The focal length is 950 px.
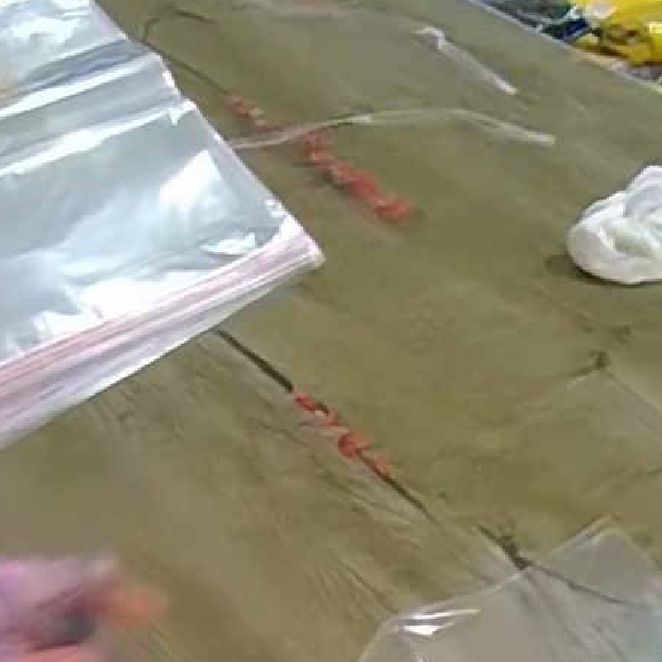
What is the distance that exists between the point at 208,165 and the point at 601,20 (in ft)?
3.563

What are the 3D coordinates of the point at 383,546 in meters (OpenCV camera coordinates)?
(0.025, 0.107, 0.469)

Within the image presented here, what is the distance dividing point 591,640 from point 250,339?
0.241m

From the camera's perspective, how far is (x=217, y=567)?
0.454 m

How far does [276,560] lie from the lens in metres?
0.459

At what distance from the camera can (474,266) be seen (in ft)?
1.977

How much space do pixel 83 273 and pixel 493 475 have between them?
267 millimetres

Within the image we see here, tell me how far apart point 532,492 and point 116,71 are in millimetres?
432

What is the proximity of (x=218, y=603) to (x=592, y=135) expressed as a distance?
442 mm

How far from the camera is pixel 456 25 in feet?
2.538

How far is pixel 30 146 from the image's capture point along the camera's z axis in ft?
2.132

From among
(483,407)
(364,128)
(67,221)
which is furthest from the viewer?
(364,128)

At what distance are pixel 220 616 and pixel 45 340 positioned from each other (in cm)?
20.0

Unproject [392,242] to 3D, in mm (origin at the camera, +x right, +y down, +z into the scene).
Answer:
(38, -56, 613)

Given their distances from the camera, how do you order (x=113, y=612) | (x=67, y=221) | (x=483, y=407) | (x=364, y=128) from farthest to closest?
1. (x=364, y=128)
2. (x=67, y=221)
3. (x=483, y=407)
4. (x=113, y=612)

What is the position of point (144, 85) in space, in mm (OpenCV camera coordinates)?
(-138, -182, 695)

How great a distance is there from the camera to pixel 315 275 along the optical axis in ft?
1.919

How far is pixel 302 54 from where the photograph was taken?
29.23 inches

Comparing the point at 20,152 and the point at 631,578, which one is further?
the point at 20,152

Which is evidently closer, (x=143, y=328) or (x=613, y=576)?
(x=613, y=576)

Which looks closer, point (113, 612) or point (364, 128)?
point (113, 612)

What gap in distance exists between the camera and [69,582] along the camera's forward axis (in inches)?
13.93

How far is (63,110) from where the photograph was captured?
2.213 feet
